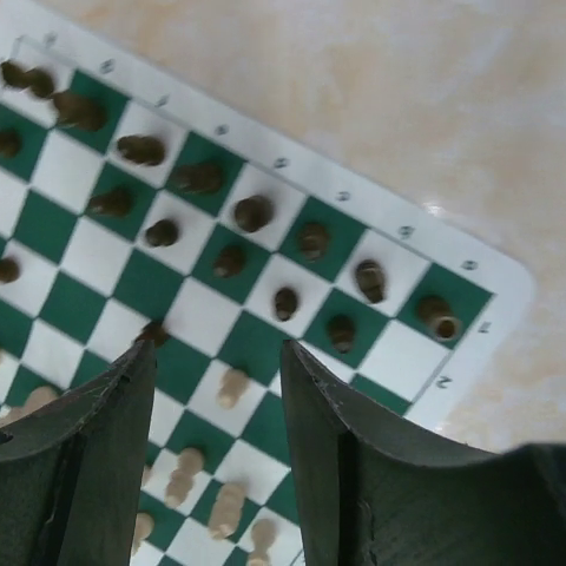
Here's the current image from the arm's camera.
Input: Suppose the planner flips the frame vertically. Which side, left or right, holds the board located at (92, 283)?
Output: left
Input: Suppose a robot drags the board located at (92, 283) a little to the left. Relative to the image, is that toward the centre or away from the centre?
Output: away from the centre
